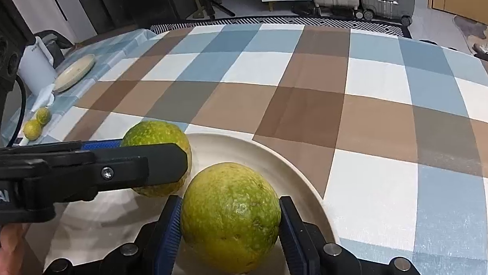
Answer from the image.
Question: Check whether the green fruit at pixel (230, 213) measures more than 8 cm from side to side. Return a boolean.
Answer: false

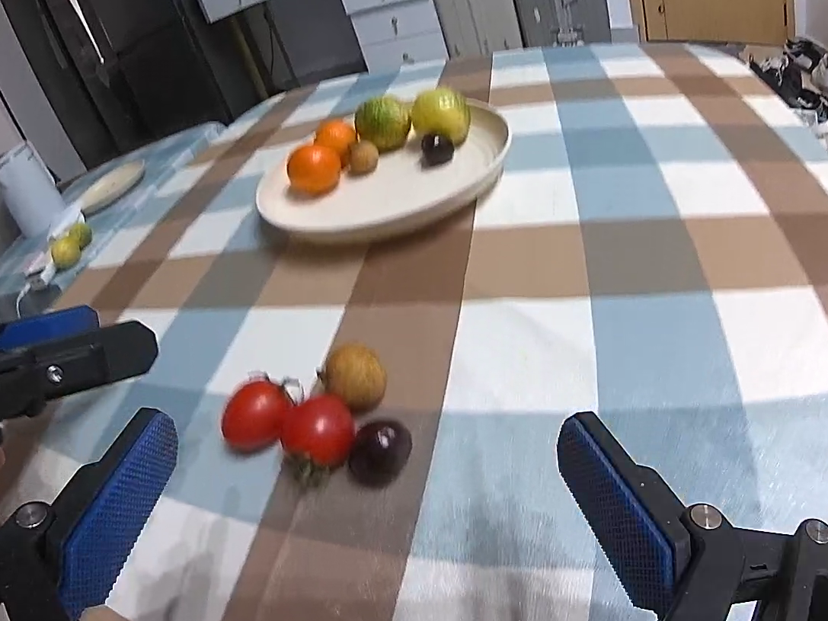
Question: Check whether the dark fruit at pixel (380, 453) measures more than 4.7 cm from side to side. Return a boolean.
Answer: false

